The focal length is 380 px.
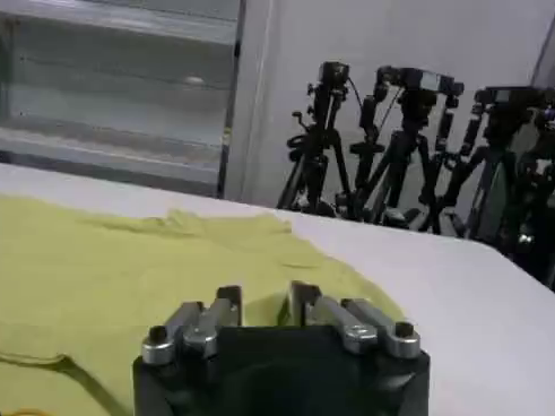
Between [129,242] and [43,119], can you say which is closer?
[129,242]

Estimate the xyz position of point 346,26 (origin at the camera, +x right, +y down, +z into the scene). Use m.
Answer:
(0.263, -0.696, 1.458)

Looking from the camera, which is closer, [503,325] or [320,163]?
[503,325]

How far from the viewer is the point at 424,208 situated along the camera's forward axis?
134.2cm

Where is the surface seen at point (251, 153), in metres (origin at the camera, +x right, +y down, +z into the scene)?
(-0.108, -0.223, 1.536)

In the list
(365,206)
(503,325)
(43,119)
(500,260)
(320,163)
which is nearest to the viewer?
(503,325)

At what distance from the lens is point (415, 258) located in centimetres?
46.8

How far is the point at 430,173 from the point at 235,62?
721mm

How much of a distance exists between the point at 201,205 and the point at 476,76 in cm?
142.5

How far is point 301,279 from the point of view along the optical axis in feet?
1.182

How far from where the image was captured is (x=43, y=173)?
1.791 feet

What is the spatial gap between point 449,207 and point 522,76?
0.658m

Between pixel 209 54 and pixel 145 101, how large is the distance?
289 millimetres

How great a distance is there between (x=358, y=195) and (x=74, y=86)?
1.090m

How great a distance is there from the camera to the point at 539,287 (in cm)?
44.1

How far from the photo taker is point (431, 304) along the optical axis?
1.167 ft

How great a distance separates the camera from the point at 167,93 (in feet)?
4.422

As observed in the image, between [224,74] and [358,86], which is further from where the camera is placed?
[358,86]

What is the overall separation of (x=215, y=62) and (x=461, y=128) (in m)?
0.984

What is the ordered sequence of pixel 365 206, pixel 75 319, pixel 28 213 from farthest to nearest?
1. pixel 365 206
2. pixel 28 213
3. pixel 75 319

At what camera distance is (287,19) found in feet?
4.730

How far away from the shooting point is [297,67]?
58.56 inches

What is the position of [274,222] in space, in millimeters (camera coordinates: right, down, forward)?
(-5, 19, 490)
